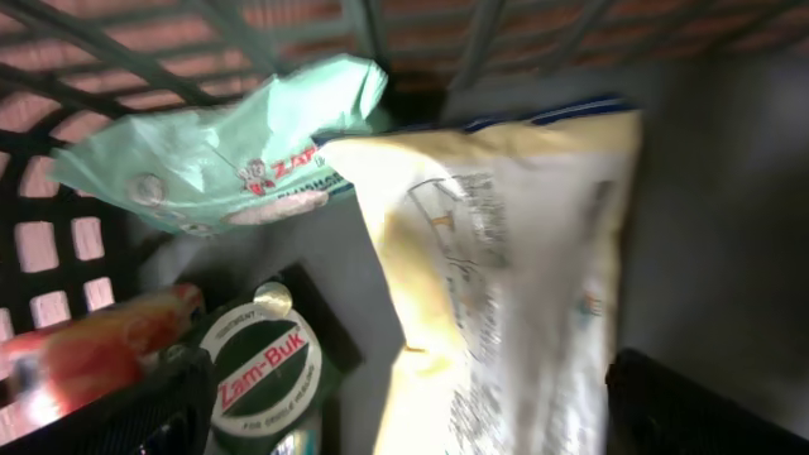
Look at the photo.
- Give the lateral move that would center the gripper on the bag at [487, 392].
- Right by 0.036 meters
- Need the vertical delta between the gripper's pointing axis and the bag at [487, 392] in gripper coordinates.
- Down by 0.072 meters
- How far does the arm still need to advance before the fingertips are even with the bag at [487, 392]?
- 0.059 meters
